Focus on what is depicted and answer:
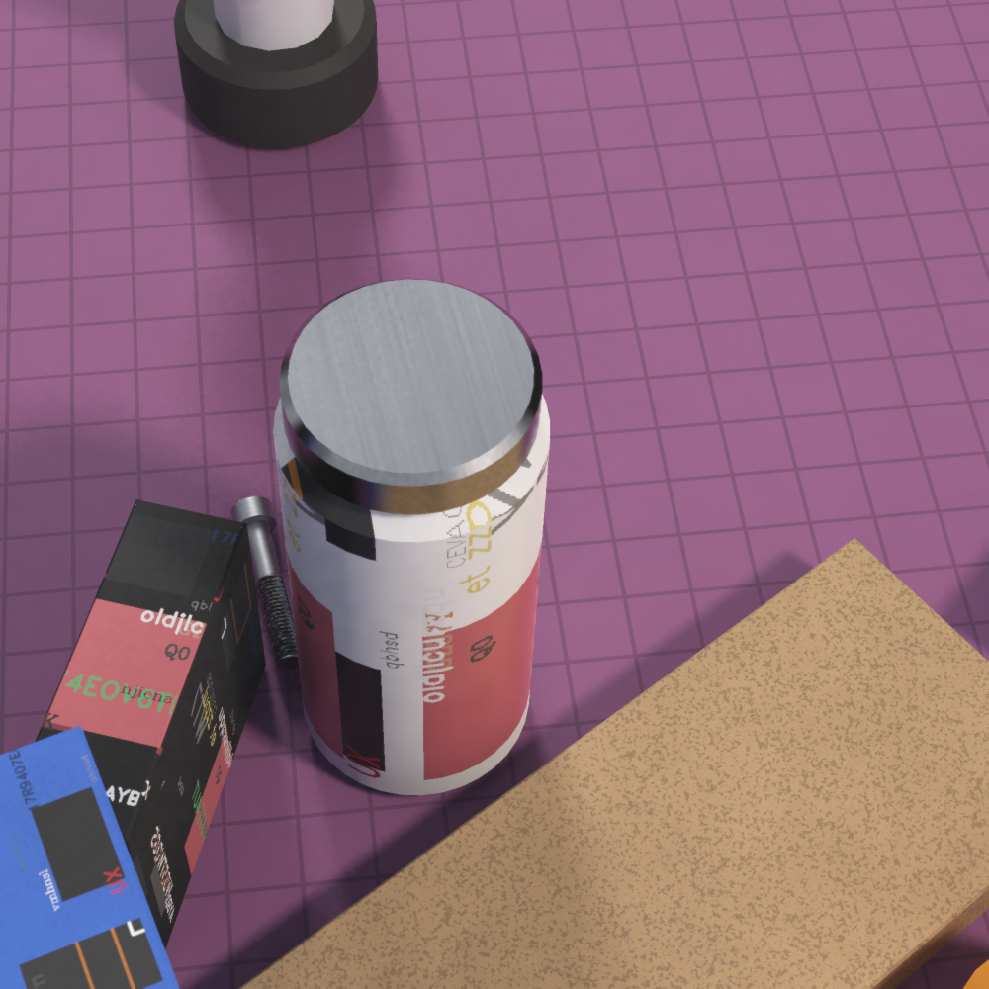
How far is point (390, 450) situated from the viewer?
0.437 meters

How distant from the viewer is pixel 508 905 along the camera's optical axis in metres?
0.512

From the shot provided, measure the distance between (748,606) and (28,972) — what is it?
0.301 meters

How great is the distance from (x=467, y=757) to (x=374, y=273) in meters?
0.192

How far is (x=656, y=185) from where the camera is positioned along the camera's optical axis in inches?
27.15

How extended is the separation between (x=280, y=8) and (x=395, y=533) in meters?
0.274

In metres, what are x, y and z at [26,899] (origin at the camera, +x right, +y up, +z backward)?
(-0.080, -0.070, -0.347)

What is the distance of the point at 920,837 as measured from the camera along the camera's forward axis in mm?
526

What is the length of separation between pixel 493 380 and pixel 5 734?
201 mm

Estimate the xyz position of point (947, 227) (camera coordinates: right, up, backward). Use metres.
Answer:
(0.153, 0.090, -0.682)

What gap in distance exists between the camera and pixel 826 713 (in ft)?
1.791

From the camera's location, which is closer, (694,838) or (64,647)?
(694,838)

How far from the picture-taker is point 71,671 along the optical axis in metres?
0.492

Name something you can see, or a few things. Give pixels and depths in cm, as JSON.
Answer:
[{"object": "jar", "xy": [412, 529], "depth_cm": 44.7}]

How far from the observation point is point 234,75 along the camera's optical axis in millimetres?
668

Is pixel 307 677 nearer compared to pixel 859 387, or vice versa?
pixel 307 677

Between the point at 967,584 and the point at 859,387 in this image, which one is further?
the point at 859,387

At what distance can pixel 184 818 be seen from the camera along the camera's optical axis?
519 mm
